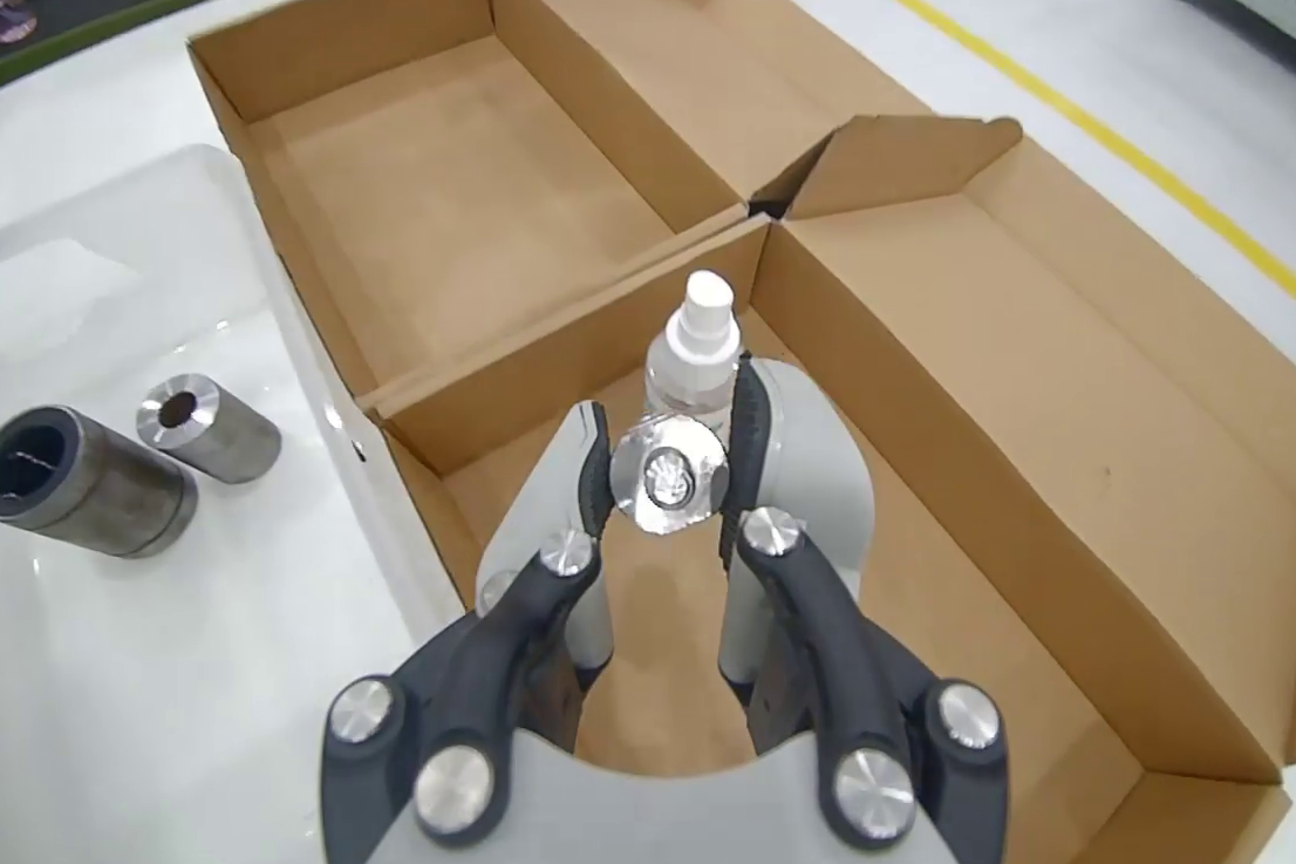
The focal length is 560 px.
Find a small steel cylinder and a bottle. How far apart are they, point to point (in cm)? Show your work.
Small steel cylinder: pixel (190, 416), depth ≈ 25.6 cm
Bottle: pixel (695, 356), depth ≈ 19.5 cm
Offset in the image plane ≈ 23.7 cm
Depth offset = 25.6 − 19.5 = 6.1 cm
Total distance = √(offset in the image plane² + depth offset²) = √(23.7² + 6.1²) = 24.5 cm
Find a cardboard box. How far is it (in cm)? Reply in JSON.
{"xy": [1127, 524], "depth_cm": 23.9}
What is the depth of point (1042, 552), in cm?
24.5
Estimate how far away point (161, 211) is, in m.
0.261
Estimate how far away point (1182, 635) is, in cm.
20.8
